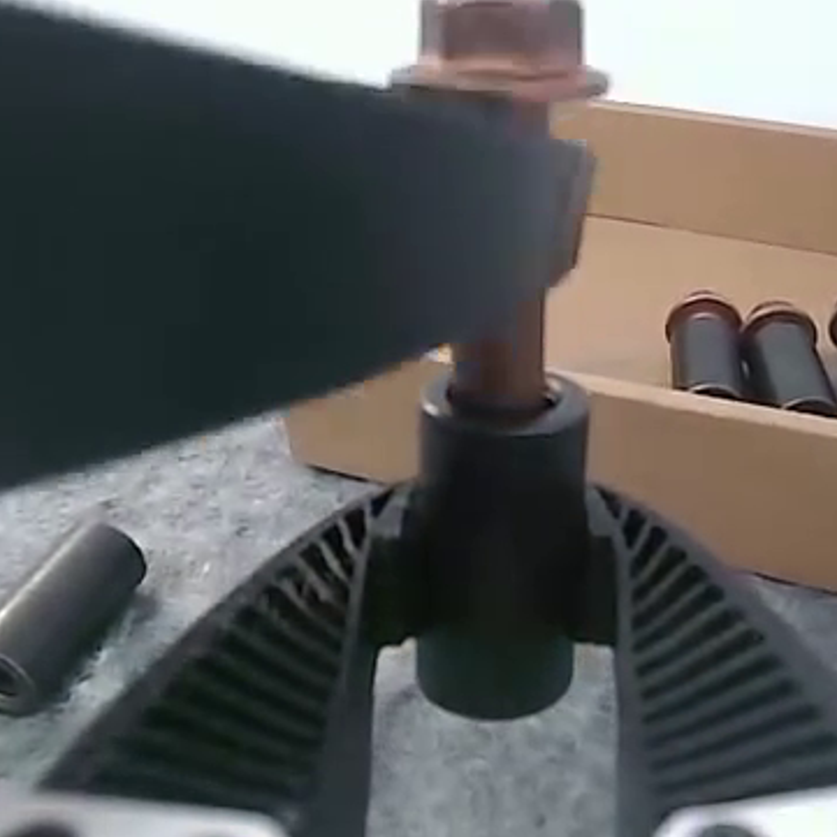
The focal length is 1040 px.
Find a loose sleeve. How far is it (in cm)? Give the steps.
Position in the image: (47, 617)
Edges: (19, 587), (90, 658)
Size in pixels = sqrt((90 - 19)**2 + (658 - 587)**2) = 100 px
Real size ~ 1.9 cm
Depth = focal length * real size / size in pixels = 1040 * 1.9 / 100 = 19.8 cm
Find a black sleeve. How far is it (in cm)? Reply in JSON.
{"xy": [499, 543], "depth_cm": 11.2}
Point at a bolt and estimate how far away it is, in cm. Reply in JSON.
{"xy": [499, 346], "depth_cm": 10.9}
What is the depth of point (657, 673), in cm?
9.3
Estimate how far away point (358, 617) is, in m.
0.101
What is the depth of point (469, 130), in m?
0.084
